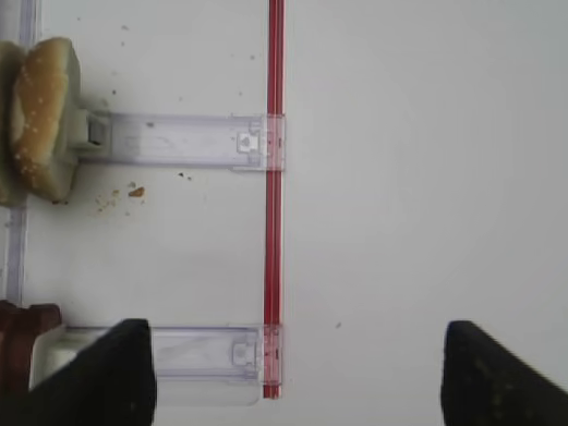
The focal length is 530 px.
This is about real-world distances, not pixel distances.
The vector from the spot at [14, 355] to the spot at [219, 59] has a length of 22 cm.
In this image, the depth of the spot at [395, 267] is roughly 36 cm.
The range from the camera to the spot at [14, 355] is 29 cm.
Measured from the camera, the spot at [219, 59] is 36 cm away.
The depth of the spot at [373, 373] is 35 cm.
The spot at [488, 259] has a depth from the camera of 36 cm.
